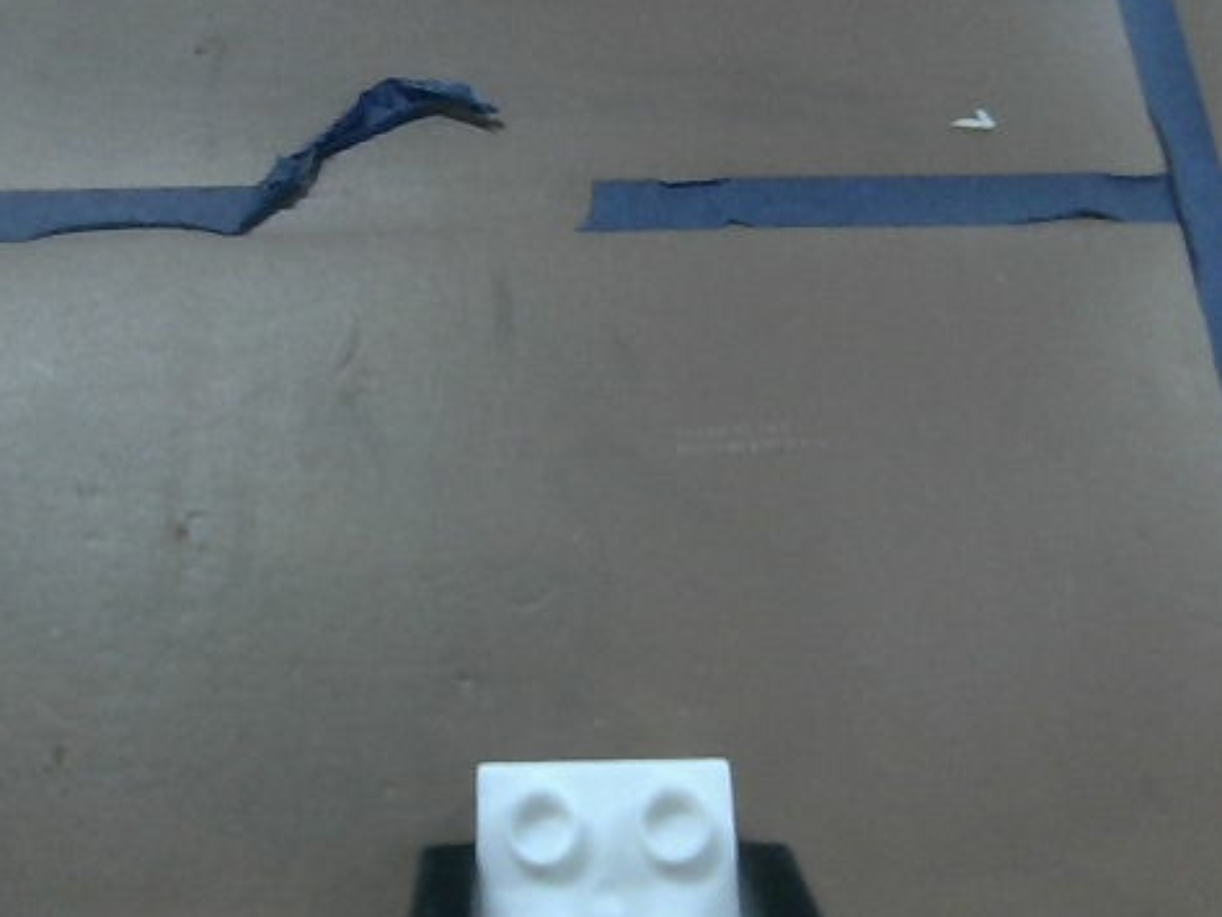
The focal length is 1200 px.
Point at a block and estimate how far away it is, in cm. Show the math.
Position in the image: (605, 856)
Opposite edges: (480, 903), (738, 899)
Size in pixels = √((738 − 480)² + (903 − 899)²) = 258 px
Real size ≈ 3.1 cm
Distance from the camera = focal length × real size / size in pixels = 1200 × 3.1 / 258 = 14.4 cm
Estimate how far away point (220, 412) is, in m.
0.19
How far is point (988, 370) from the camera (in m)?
0.20
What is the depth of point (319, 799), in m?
0.17
